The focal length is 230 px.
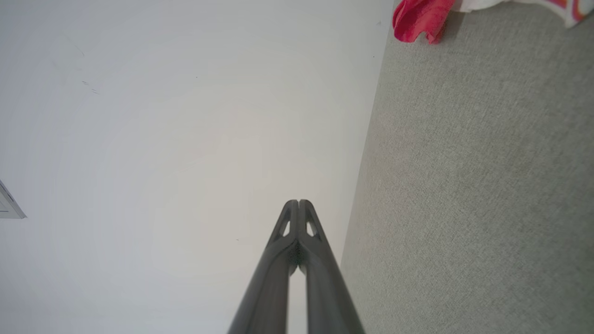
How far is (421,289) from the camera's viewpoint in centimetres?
20.8

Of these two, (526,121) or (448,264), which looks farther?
(448,264)

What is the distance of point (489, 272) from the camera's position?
0.462ft

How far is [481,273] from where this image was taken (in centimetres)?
14.7

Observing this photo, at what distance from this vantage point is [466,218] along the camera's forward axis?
0.159m

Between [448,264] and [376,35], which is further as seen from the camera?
[376,35]

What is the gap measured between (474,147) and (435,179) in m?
0.045

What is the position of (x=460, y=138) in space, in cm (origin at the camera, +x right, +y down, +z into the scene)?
(12.3, -3.5, 16.7)

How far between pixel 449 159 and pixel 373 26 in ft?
1.452

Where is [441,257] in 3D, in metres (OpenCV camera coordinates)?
(0.119, 0.060, 0.183)

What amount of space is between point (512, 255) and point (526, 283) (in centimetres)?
1.6

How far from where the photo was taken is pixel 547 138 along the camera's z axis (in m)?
0.108

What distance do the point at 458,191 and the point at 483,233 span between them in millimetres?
34

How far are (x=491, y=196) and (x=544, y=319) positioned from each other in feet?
0.231

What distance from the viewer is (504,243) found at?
5.18 inches

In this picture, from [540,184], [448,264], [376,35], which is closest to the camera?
[540,184]

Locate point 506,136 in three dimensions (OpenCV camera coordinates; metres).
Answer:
(0.126, -0.028, 0.131)

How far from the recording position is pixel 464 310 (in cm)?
16.0

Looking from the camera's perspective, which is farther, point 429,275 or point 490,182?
point 429,275

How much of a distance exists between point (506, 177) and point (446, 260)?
8.0 cm

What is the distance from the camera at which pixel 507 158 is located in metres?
0.130

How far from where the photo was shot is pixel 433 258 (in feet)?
0.633

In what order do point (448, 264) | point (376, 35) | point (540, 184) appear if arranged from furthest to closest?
point (376, 35) > point (448, 264) > point (540, 184)
